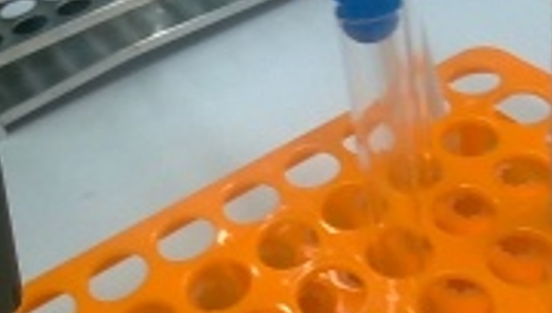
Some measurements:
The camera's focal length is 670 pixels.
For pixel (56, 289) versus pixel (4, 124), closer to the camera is pixel (56, 289).
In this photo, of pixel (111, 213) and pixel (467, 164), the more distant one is pixel (111, 213).
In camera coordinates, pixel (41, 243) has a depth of 28 cm.
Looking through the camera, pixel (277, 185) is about 21 cm away.
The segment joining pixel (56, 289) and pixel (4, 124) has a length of 18 cm.
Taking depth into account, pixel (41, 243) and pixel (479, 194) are 18 cm apart.
